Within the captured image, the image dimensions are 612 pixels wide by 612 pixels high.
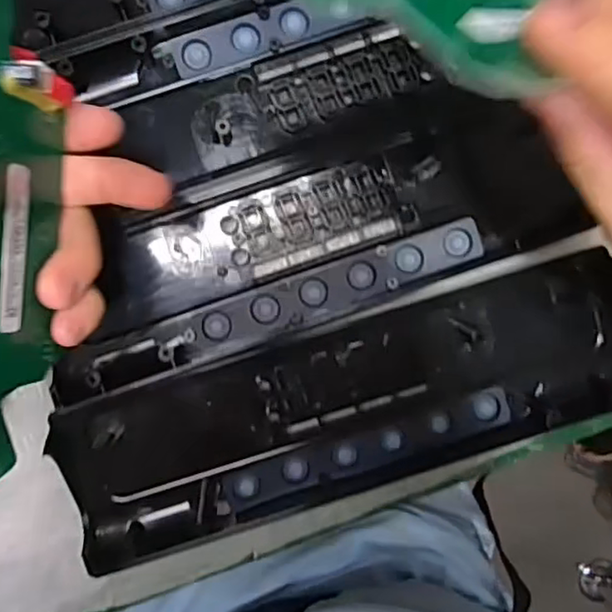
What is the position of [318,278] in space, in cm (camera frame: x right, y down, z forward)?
(0.5, -1.2, 27.5)

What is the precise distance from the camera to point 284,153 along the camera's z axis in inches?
10.70

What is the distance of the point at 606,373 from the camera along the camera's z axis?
11.15 inches

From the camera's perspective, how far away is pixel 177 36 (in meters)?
0.263

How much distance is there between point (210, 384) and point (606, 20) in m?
0.197

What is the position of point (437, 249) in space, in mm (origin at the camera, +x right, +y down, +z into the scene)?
(57, -25, 276)

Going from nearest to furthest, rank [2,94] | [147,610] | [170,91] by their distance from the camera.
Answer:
[2,94] < [170,91] < [147,610]

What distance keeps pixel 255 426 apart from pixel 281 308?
0.053 m

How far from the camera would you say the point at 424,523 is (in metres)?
0.462

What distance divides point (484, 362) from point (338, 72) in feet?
0.465

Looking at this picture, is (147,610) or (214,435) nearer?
(214,435)

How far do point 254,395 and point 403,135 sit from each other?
0.130 metres

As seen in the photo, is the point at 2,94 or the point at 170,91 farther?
the point at 170,91

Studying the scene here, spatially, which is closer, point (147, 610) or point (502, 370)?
point (502, 370)

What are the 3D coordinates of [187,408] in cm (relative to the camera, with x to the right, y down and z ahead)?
(-5.1, 4.4, 27.3)

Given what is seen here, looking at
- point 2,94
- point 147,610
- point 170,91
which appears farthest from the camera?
point 147,610

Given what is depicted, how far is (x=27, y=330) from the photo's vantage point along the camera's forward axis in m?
0.197

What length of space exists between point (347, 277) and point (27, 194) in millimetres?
134

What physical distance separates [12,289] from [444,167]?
0.181m

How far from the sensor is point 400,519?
17.68 inches

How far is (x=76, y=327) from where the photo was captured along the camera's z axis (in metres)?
0.207

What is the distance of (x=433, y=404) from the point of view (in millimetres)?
283

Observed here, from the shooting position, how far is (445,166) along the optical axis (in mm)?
276
